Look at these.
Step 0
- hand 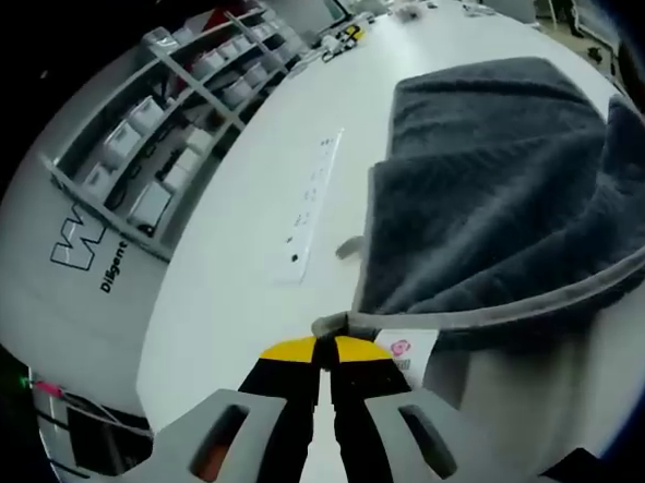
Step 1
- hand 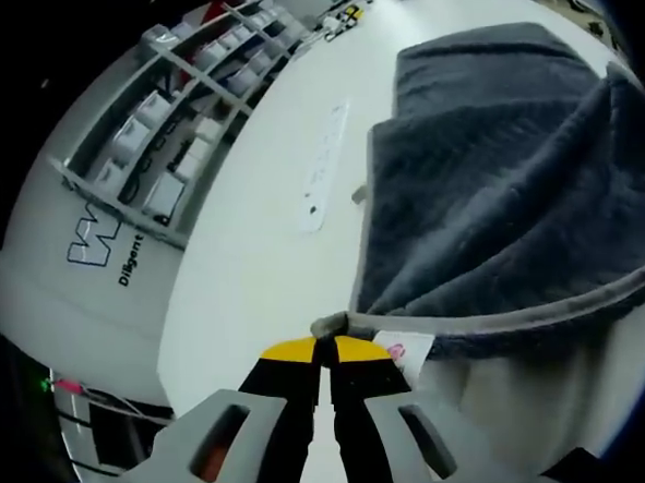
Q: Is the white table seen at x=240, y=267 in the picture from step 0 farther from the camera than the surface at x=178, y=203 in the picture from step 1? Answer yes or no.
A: No.
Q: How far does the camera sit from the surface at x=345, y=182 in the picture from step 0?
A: 0.310 m.
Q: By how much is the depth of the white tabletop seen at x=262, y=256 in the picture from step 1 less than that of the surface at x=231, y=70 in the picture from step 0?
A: 2.386 m.
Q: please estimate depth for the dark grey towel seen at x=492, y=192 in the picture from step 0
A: 0.160 m.
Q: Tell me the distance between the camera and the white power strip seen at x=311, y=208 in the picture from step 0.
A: 0.327 m.
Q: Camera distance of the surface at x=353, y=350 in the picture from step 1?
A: 0.091 m.
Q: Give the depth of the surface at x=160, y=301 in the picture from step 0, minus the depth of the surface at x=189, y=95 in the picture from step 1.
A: -1.543 m.
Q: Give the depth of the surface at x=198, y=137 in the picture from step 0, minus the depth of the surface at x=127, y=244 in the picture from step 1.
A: 0.371 m.
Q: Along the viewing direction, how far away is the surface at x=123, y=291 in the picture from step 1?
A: 1.546 m.
